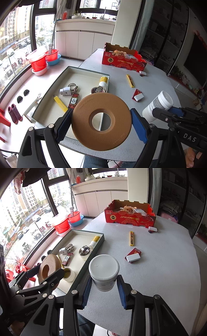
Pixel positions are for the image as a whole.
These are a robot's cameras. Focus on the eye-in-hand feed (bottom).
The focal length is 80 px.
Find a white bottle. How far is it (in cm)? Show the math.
Location: (104, 271)
Edge pixels: (88, 267), (116, 277)
Span in pixels = √((116 − 88)² + (277 − 267)²) = 30 px
True span ≈ 3.7 cm
Depth = focal length × true span ÷ span in pixels = 80 × 3.7 ÷ 30 = 9.9 cm
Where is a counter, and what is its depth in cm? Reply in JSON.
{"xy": [161, 271], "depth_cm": 24.2}
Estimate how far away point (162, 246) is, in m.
0.307
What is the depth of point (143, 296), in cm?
6.6
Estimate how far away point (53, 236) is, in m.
1.355
